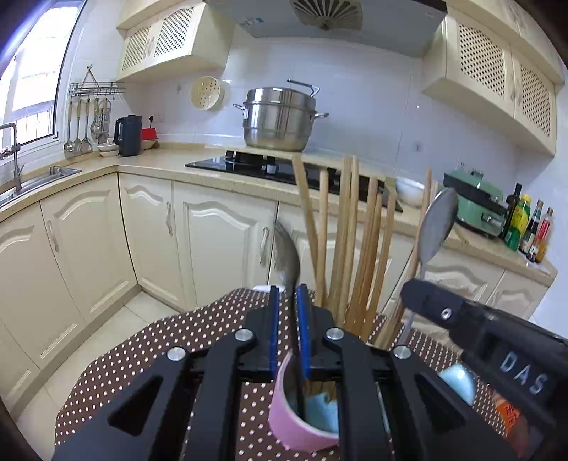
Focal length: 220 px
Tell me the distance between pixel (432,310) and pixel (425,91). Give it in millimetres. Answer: 1128 millimetres.
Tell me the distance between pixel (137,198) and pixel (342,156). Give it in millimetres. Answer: 998 millimetres.
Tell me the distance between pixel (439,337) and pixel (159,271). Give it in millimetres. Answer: 1295 millimetres.
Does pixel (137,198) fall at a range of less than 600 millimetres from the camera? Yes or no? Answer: No.
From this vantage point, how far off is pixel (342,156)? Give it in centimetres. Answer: 103.5 centimetres.
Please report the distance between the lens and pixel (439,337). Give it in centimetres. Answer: 63.3 centimetres.
